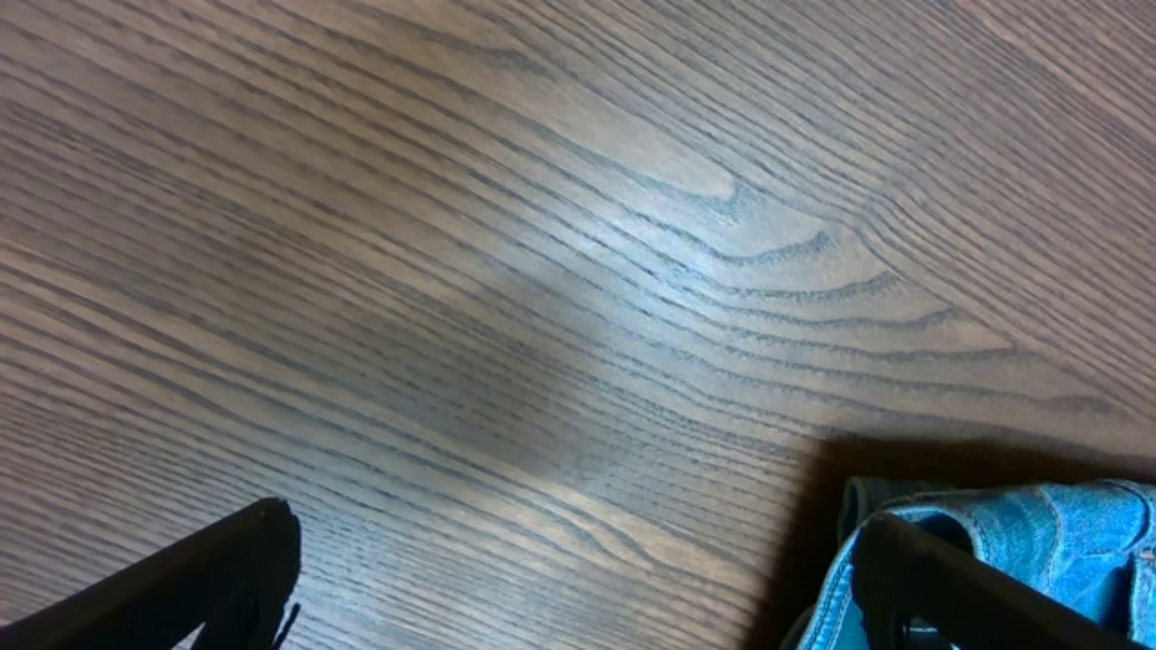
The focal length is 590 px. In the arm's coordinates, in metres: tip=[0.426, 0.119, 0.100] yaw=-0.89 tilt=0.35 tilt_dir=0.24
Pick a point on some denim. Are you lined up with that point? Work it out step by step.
Denim: at (1066, 535)
Spot straight below the gripper: (528, 383)
Offset right in the image: about 0.180 m
Offset up in the image: about -0.049 m
Image right, in the arm's axes = (cos(yaw), sin(yaw)) = (cos(-0.89), sin(-0.89)) = (0.629, -0.777)
Image up, in the arm's axes = (-sin(yaw), cos(yaw)) = (0.777, 0.629)
Move = offset right * image right + offset up * image up = 0.180 * (0.629, -0.777) + (-0.049) * (0.777, 0.629) = (0.075, -0.171) m
Target = tip + move = (0.426, 0.119) + (0.075, -0.171) = (0.501, -0.052) m
Length of the move = sqrt(0.075^2 + (-0.171)^2) = 0.187 m
Lined up (within 0.02 m)? 0.187 >= 0.02, so no
